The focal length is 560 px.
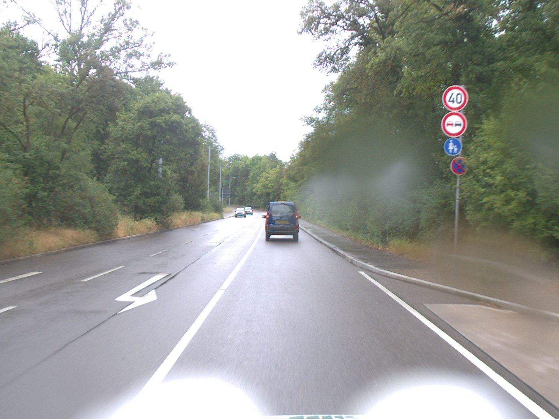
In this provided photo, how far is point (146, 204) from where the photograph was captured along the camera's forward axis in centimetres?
3424

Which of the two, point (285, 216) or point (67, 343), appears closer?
point (67, 343)

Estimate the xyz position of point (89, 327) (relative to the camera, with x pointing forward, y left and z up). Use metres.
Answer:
(7.36, 2.43, -1.44)

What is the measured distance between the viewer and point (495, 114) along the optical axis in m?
14.8

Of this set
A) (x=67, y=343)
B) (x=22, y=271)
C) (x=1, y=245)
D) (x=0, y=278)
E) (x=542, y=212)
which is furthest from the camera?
(x=1, y=245)

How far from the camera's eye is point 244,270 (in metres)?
14.1

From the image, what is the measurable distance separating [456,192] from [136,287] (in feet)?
30.4

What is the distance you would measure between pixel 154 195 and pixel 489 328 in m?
29.7

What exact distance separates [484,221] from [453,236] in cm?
434

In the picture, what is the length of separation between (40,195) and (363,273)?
11.5m

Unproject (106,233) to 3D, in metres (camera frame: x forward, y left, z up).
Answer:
(23.50, 7.07, -0.95)

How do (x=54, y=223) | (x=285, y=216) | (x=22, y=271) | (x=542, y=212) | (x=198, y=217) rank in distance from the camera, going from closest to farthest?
(x=542, y=212), (x=22, y=271), (x=54, y=223), (x=285, y=216), (x=198, y=217)

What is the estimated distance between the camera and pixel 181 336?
688 cm

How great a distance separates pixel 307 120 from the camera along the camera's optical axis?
47.0 metres

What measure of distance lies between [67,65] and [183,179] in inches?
1282

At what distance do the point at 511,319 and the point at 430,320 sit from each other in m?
1.25

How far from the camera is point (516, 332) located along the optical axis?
7083 millimetres

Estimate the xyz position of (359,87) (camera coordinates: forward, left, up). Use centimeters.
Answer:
(2285, -327, 476)

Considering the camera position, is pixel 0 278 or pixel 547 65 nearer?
pixel 0 278

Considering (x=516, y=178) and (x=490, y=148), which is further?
(x=490, y=148)

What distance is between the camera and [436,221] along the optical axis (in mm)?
16600

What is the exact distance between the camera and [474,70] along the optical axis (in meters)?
14.9

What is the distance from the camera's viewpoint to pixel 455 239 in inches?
652
